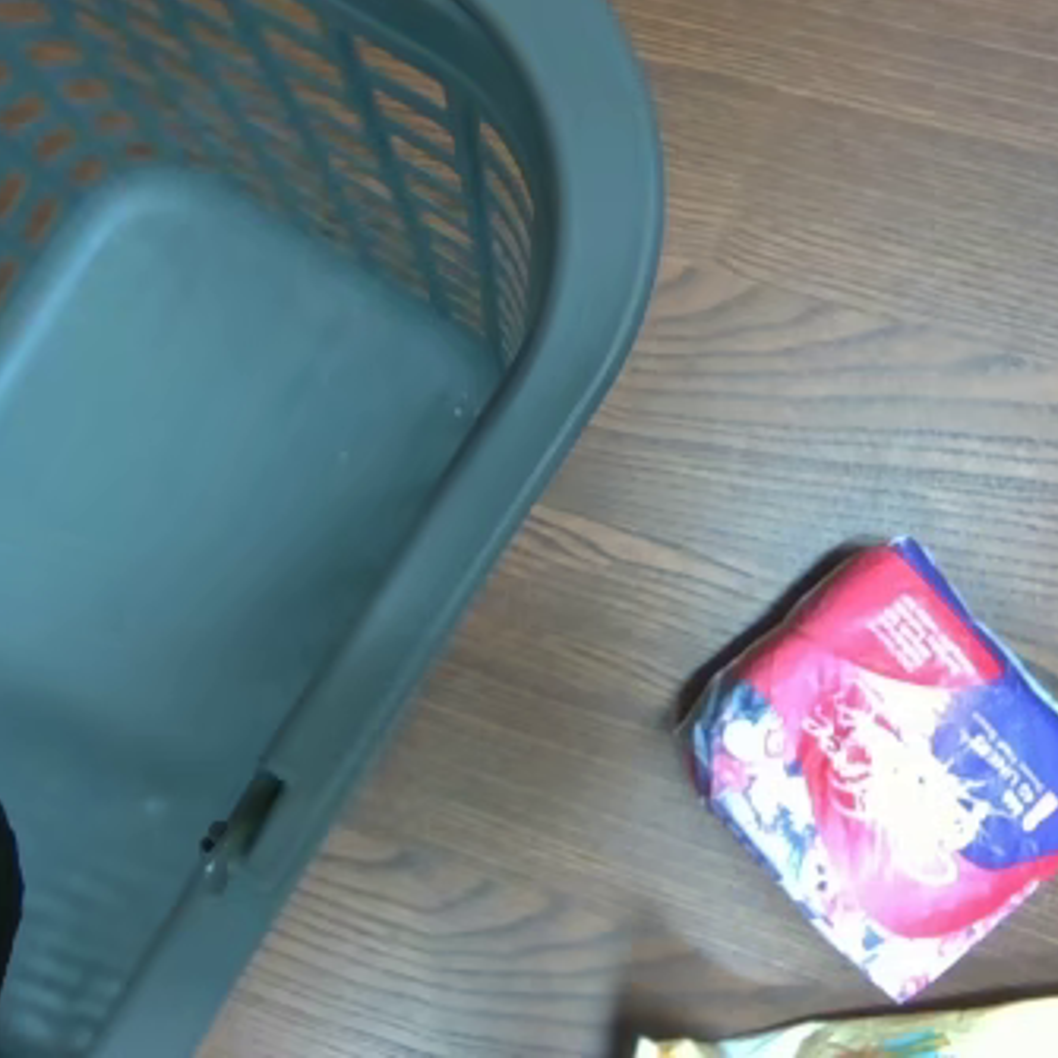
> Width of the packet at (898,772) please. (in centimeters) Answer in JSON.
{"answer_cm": 12.1}
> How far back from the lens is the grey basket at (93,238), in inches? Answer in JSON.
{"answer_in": 18.0}
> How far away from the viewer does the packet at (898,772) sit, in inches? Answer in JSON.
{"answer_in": 14.8}
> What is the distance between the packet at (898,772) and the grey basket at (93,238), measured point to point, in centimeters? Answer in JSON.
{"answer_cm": 40.3}
